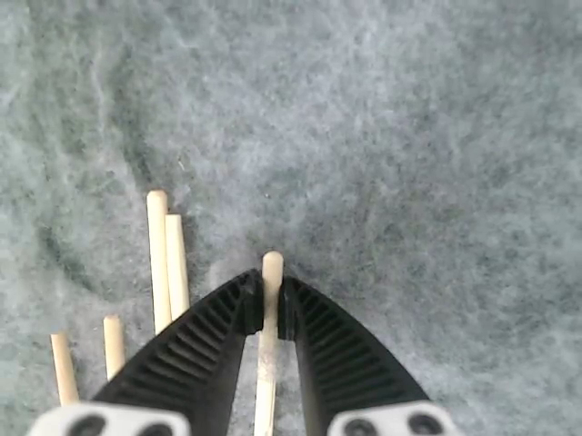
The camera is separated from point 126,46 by 12.6 cm.
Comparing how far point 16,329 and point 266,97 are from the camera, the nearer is point 266,97.
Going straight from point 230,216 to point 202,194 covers 1.1 cm.
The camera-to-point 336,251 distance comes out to 12.1 cm.
